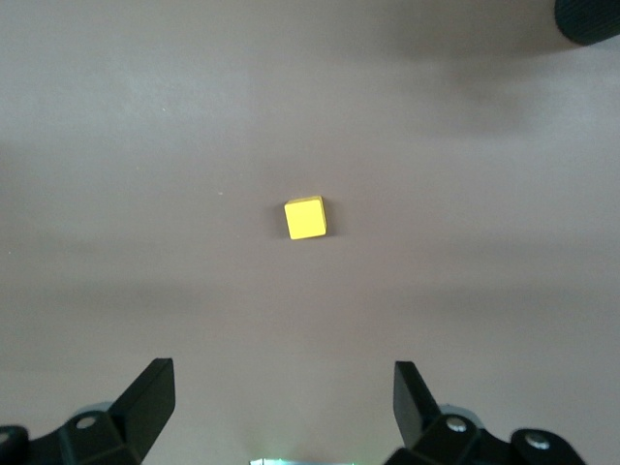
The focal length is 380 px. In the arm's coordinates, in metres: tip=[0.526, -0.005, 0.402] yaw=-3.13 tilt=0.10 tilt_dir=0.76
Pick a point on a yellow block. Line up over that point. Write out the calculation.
Yellow block: pixel (306, 222)
Where the gripper would land: (321, 228)
Error right in the picture: about -0.020 m
Error up in the picture: about 0.009 m
Picture right, in the arm's axes = (cos(yaw), sin(yaw)) = (cos(-3.13), sin(-3.13)) = (-1.000, -0.012)
Picture up, in the arm's axes = (-sin(yaw), cos(yaw)) = (0.012, -1.000)
Move = error right * picture right + error up * picture up = -0.020 * (-1.000, -0.012) + 0.009 * (0.012, -1.000) = (0.020, -0.009) m
New position = tip + move = (0.526, -0.005) + (0.020, -0.009) = (0.546, -0.014) m
Length of the move = sqrt(0.020^2 + (-0.009)^2) = 0.022 m
Lined up before moving (within 0.02 m)? 0.022 >= 0.02, so no
